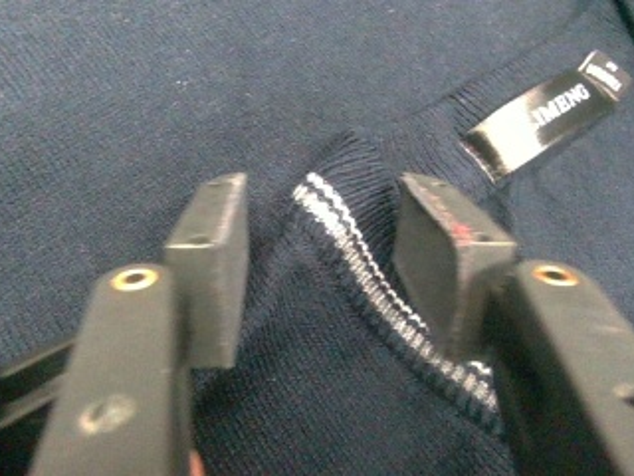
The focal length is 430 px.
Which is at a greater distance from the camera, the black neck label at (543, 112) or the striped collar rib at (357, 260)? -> Seen from the camera, of the black neck label at (543, 112) and the striped collar rib at (357, 260) the further one is the black neck label.
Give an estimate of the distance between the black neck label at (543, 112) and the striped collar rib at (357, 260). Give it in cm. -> Going straight from the black neck label at (543, 112) to the striped collar rib at (357, 260) covers 7.9 cm.
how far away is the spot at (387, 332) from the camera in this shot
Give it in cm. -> Seen from the camera, the spot at (387, 332) lies at a depth of 9.7 cm.
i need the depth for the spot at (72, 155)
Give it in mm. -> Relative to the camera, the spot at (72, 155) sits at a depth of 92 mm.
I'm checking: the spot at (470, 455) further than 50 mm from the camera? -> Yes
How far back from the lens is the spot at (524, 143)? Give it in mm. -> Measured from the camera, the spot at (524, 143) is 124 mm away.
